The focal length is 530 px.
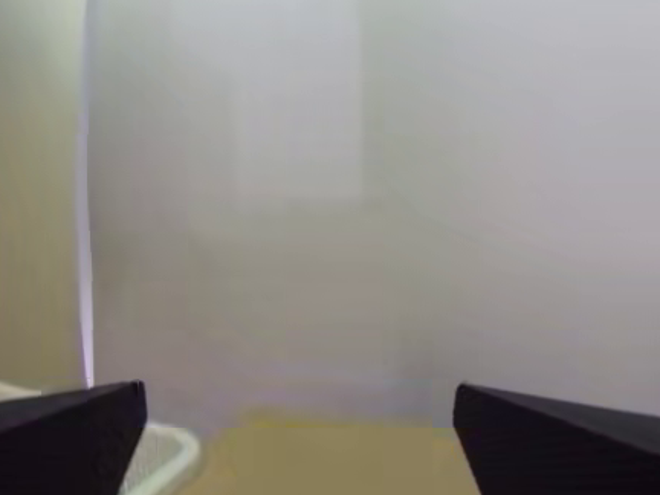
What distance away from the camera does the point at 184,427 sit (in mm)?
780

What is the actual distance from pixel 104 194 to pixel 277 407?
43.8cm

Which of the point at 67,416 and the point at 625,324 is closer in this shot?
the point at 67,416

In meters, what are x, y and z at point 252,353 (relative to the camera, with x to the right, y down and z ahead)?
(-0.110, 0.152, 0.740)

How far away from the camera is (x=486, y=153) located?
64.0cm

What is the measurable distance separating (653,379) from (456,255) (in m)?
0.321

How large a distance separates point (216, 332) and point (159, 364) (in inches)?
4.79

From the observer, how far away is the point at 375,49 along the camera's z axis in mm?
673

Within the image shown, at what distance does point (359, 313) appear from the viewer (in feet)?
2.278

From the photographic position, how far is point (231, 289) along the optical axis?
74.5cm

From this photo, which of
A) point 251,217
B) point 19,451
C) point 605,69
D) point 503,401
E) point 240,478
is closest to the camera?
point 19,451

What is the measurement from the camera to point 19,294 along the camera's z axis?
87.9cm

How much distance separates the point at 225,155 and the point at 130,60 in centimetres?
25.0

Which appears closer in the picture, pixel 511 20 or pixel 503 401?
pixel 503 401

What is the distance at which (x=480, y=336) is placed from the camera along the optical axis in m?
0.651

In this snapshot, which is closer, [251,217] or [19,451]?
[19,451]

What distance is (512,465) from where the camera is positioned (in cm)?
8.4

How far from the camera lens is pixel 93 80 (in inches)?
31.69

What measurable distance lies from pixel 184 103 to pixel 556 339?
2.047 ft

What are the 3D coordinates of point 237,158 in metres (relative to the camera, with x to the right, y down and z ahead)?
(-0.130, -0.128, 0.734)

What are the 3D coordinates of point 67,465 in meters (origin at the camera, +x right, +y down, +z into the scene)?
(-0.041, 0.034, 0.071)

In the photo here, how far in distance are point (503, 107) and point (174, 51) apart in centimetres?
49.4

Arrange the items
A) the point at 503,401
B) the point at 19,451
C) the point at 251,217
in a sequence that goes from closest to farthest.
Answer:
the point at 19,451, the point at 503,401, the point at 251,217
